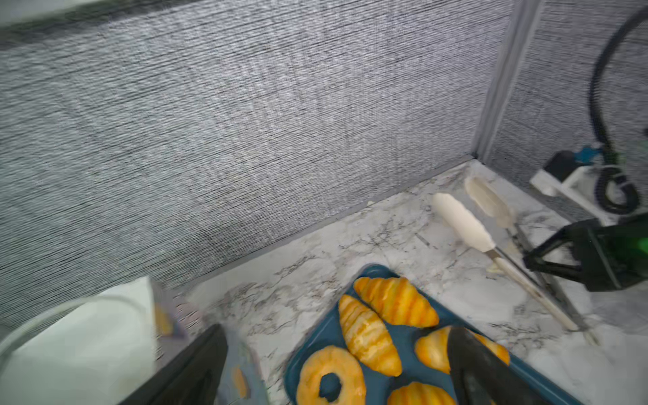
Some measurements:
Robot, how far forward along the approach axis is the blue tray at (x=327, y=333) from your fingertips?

208 mm

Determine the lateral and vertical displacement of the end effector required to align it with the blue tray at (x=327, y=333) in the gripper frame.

8 mm to the left / 286 mm down

